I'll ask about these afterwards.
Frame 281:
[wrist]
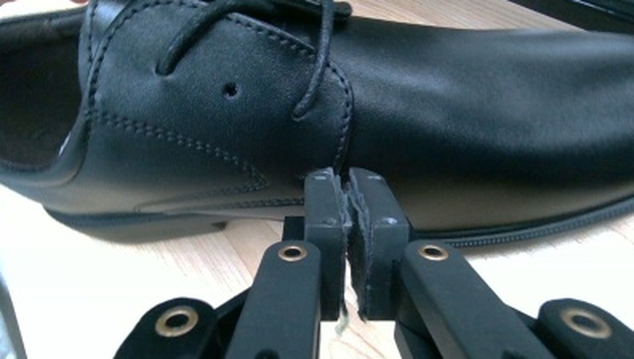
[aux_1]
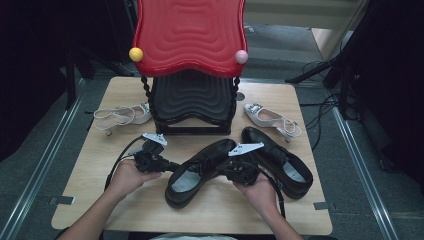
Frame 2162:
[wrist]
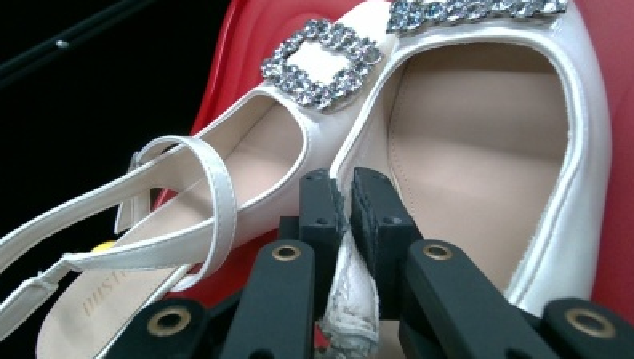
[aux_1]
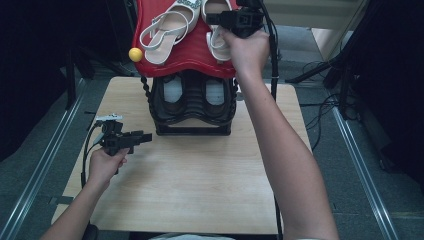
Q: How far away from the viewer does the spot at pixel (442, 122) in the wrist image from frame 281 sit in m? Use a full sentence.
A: The z-distance from the camera to the spot at pixel (442, 122) in the wrist image from frame 281 is 0.105 m.
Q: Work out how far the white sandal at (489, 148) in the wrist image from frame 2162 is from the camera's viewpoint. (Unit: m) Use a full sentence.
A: Seen from the camera, the white sandal at (489, 148) in the wrist image from frame 2162 lies at a depth of 0.130 m.
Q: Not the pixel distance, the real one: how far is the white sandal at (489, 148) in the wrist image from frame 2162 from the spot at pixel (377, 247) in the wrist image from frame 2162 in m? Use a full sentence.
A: The spot at pixel (377, 247) in the wrist image from frame 2162 lies at a distance from the white sandal at (489, 148) in the wrist image from frame 2162 of about 0.078 m.
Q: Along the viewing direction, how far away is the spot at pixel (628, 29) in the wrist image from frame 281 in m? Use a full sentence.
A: The spot at pixel (628, 29) in the wrist image from frame 281 has a depth from the camera of 0.161 m.
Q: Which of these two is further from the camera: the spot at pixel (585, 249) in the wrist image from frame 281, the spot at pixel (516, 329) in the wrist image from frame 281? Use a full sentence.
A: Comparing how far the spot at pixel (585, 249) in the wrist image from frame 281 and the spot at pixel (516, 329) in the wrist image from frame 281 are from the camera, the farther is the spot at pixel (585, 249) in the wrist image from frame 281.
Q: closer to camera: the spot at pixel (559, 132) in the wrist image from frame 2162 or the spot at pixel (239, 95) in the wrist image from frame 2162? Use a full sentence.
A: Comparing the spot at pixel (559, 132) in the wrist image from frame 2162 and the spot at pixel (239, 95) in the wrist image from frame 2162, the smaller distance from the camera belongs to the spot at pixel (559, 132) in the wrist image from frame 2162.
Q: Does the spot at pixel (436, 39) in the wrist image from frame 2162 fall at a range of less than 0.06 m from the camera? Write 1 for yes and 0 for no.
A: 0
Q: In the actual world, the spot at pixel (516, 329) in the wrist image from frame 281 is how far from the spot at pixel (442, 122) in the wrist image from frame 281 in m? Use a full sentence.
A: The spot at pixel (516, 329) in the wrist image from frame 281 and the spot at pixel (442, 122) in the wrist image from frame 281 are 0.068 m apart.
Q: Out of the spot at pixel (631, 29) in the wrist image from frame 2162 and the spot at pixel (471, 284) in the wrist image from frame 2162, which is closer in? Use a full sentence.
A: Of the spot at pixel (631, 29) in the wrist image from frame 2162 and the spot at pixel (471, 284) in the wrist image from frame 2162, nearest the camera position is the spot at pixel (471, 284) in the wrist image from frame 2162.
